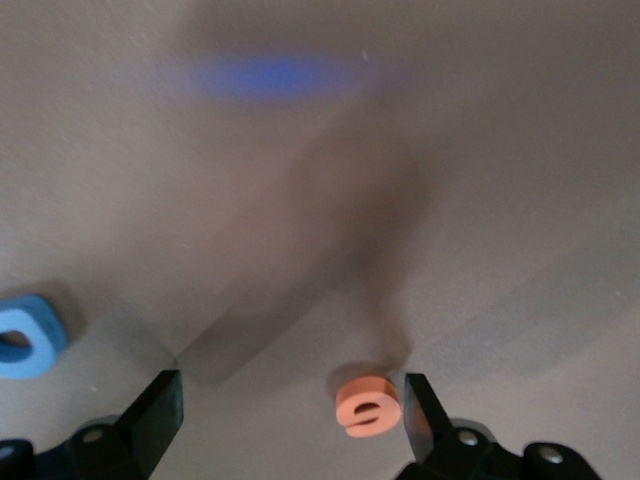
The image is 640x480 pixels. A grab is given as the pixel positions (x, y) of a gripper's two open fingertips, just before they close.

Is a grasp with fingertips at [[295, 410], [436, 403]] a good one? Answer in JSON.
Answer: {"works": true}

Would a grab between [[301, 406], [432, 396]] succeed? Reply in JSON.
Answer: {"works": true}

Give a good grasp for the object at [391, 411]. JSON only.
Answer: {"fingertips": [[310, 411], [425, 394]]}

